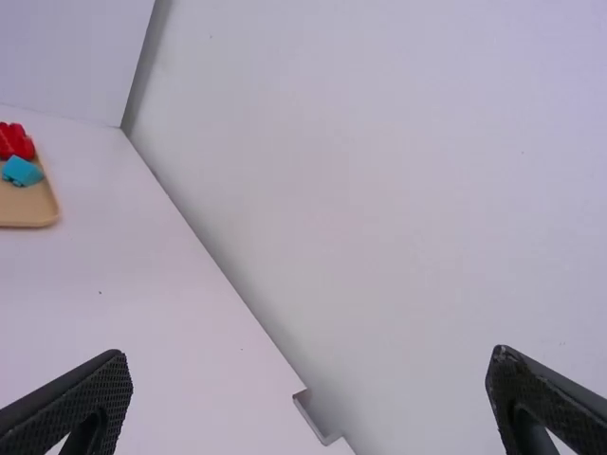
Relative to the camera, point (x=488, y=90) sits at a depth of 0.342 m.
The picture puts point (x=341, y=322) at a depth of 0.447 m.
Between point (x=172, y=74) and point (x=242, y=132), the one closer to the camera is point (x=242, y=132).
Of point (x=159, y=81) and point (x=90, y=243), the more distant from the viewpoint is point (x=159, y=81).
